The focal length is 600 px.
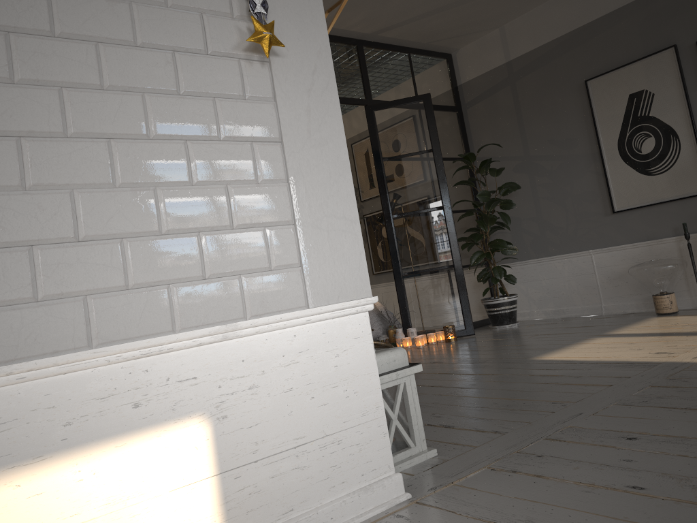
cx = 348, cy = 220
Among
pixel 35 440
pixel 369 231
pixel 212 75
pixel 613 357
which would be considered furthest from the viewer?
pixel 369 231

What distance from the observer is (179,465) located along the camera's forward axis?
1402 mm

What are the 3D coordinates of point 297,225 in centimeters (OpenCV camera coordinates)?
(-14, 2, 170)

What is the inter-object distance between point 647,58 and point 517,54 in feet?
4.39

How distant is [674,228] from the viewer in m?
4.99

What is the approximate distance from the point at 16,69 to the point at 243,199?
1.96 feet

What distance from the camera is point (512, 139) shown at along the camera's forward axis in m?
6.18

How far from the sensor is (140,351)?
1.38 meters

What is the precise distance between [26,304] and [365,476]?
1012 millimetres

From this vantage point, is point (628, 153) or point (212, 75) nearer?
point (212, 75)

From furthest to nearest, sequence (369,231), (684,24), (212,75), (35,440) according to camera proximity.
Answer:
1. (369,231)
2. (684,24)
3. (212,75)
4. (35,440)

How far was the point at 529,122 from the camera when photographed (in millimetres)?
6012

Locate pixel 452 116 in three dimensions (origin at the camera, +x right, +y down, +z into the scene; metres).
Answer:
(1.13, -1.14, 6.57)

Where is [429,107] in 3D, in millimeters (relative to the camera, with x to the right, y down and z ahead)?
(774, -1075, 5728)

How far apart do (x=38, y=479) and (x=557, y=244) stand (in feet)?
17.5

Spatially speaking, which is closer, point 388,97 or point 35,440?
point 35,440

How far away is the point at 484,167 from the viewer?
230 inches

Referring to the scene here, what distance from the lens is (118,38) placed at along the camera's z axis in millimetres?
1480

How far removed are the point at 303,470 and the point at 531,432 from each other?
1009mm

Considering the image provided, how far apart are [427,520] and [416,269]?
408cm

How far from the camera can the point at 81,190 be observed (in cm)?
137

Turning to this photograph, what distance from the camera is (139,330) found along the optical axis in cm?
138

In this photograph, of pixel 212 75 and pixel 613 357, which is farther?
pixel 613 357
